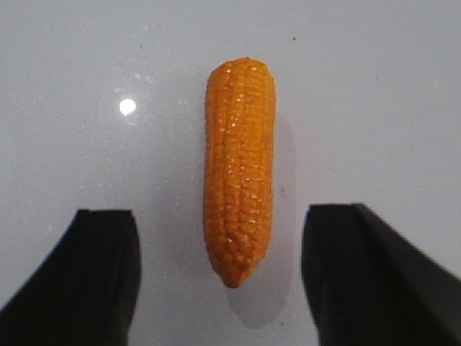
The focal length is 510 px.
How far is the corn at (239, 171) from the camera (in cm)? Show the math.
Actual size ≈ 12.7 cm
Edges: (236, 286), (242, 58)
Size in pixels = √((242 − 236)² + (286 − 58)²) = 228 px
Distance from the camera = focal length × actual size ÷ size in pixels = 510 × 12.7 ÷ 228 = 28.4 cm
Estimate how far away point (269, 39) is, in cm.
37.0
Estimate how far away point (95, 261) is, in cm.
9.4
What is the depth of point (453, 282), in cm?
8.3
